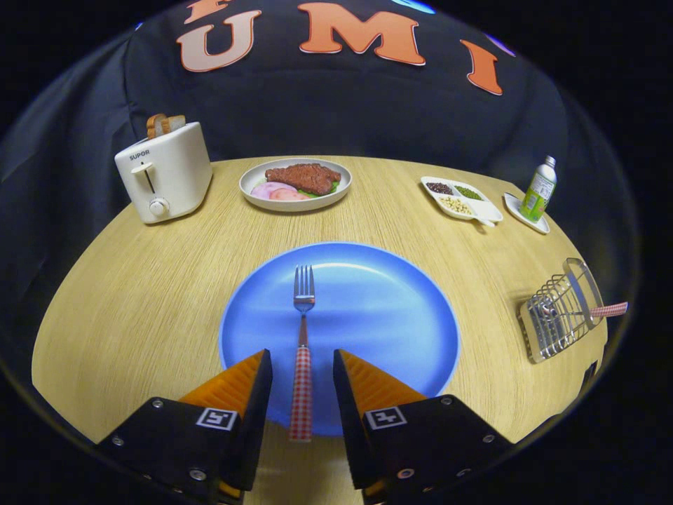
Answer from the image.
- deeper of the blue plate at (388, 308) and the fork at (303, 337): The blue plate
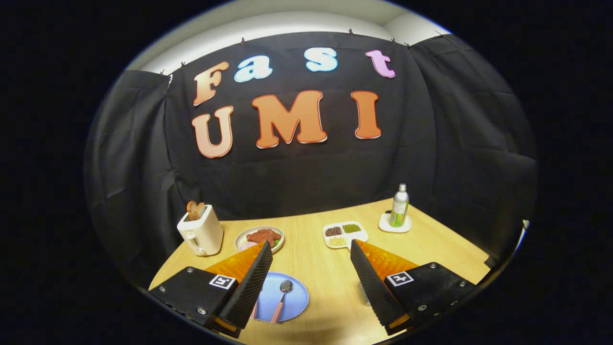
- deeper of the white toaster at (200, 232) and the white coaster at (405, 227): The white coaster
